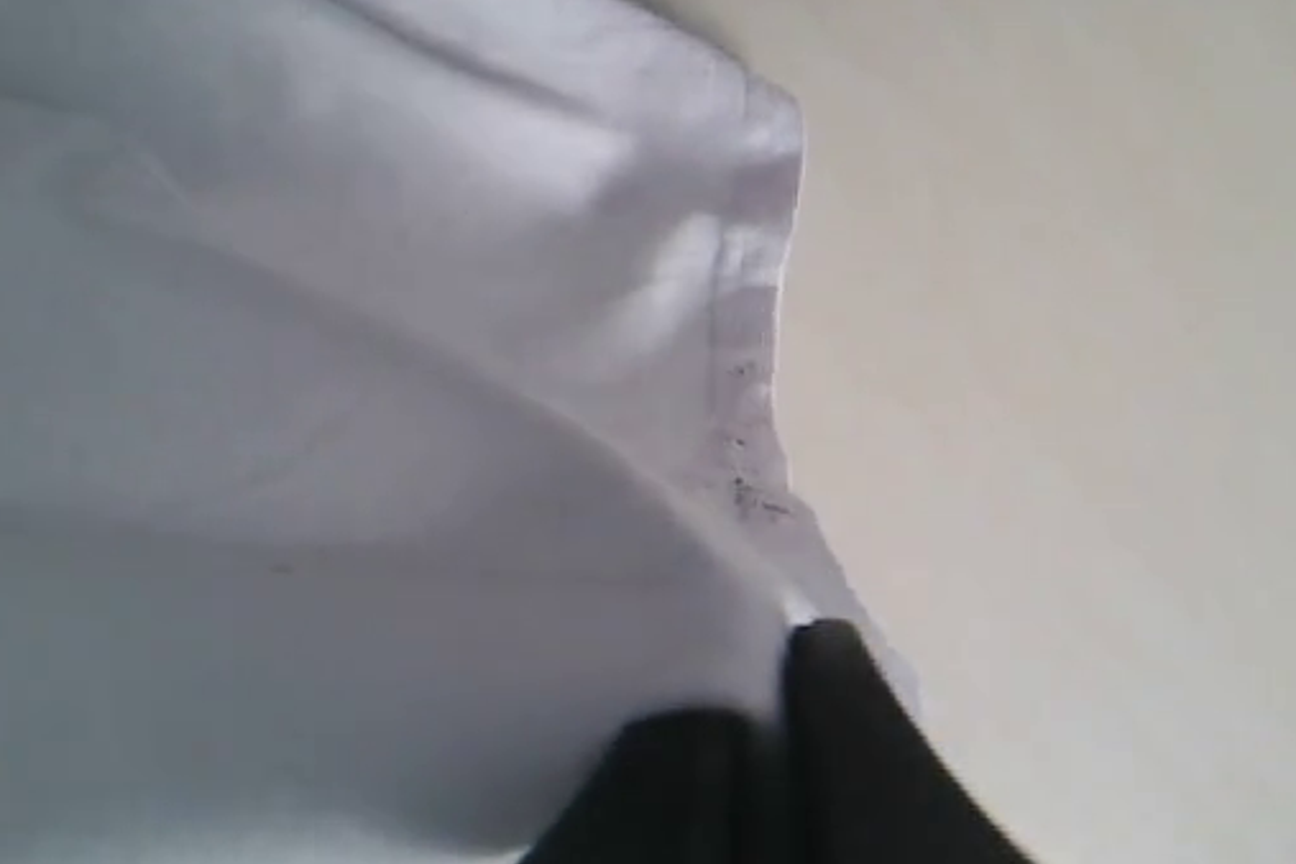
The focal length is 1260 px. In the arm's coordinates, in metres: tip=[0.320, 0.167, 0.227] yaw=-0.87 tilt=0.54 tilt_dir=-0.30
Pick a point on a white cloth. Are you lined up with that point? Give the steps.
White cloth: pixel (369, 241)
Where the gripper would land: (366, 445)
Offset right in the picture ≈ 0.006 m
Offset up in the picture ≈ 0.047 m
Picture right, in the arm's axes = (cos(yaw), sin(yaw)) = (cos(-0.87), sin(-0.87)) = (0.645, -0.764)
Picture up, in the arm's axes = (-sin(yaw), cos(yaw)) = (0.764, 0.645)
Move = offset right · picture right + offset up · picture up = 0.006 · (0.645, -0.764) + 0.047 · (0.764, 0.645) = (0.040, 0.026) m
Goal = tip + move = (0.320, 0.167) + (0.040, 0.026) = (0.360, 0.193) m
Length of the move = √(0.040² + 0.026²) = 0.048 m
Lined up (within 0.02 m)? 0.048 ≥ 0.02, so no
